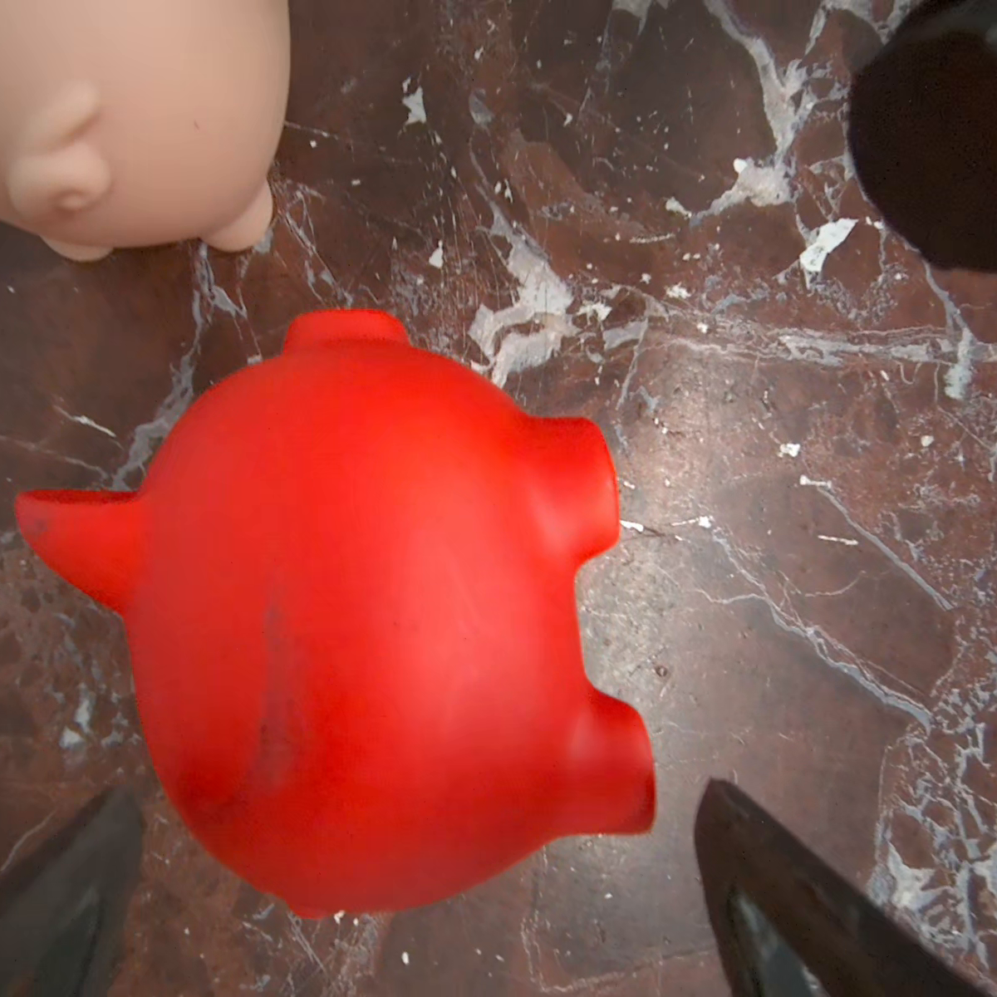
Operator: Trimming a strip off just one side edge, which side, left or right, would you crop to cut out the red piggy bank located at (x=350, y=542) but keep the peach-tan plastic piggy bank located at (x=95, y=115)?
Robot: Right
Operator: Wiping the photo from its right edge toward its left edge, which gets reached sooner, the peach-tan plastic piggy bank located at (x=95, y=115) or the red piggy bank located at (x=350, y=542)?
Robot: The red piggy bank
